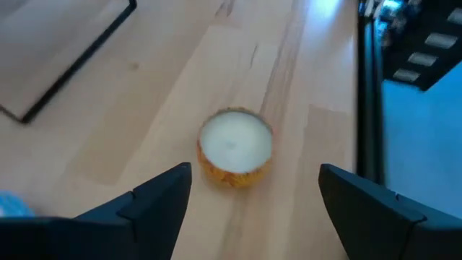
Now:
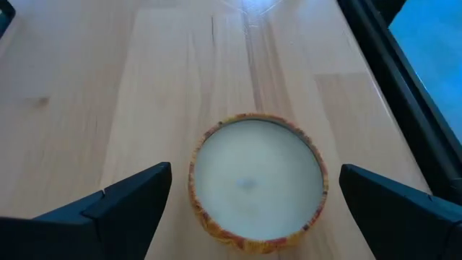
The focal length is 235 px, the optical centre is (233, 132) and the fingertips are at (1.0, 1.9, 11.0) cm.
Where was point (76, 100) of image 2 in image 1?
[154, 71]
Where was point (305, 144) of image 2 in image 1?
[271, 135]
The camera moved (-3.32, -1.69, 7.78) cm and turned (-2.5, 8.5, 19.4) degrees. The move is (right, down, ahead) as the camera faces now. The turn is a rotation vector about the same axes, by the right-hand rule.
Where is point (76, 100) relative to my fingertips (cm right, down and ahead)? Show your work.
Same point in image 1: (154, 71)
Lens distortion: small, but there's too little parallax to triangulate reliably
Depth by eye ~ 16.5 cm
Right of the camera ~ -11.2 cm
Down from the camera ~ -2.3 cm
Offset = (right, down, depth) - fingertips = (-11.2, -2.3, 16.5) - (1.0, 1.9, 11.0) = (-12.2, -4.2, 5.5) cm
Would the fingertips close on that exact spot? no
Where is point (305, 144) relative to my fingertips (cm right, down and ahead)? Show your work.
Same point in image 1: (271, 135)
Lens distortion: small
Without the rotation = (271, 135) rotated by (2.5, -8.5, -19.4) degrees = (234, 118)
Shift in x = 234 - 305 = -71 px
Pixels from centre = 234 - 233 = 1 px
Depth = (focal length * move right - pixels from centre * move ahead) / shift = (235 * (-3.32) - 1 * 7.78) / (-71) = (-780.2 - 7.78) / (-71) = -787.98 / (-71) = 11.1 cm
Right of the camera = (x - centre x) * depth / focal length = (305 - 233) * 11.1 / 235 = 3.4 cm
Down from the camera = (y - centre y) * depth / focal length = (144 - 132) * 11.1 / 235 = 0.6 cm
Offset = (right, down, depth) - fingertips = (3.4, 0.6, 11.1) - (1.0, 1.9, 11.0) = (2.4, -1.3, 0.1) cm
Would the fingertips close on that exact spot? maybe
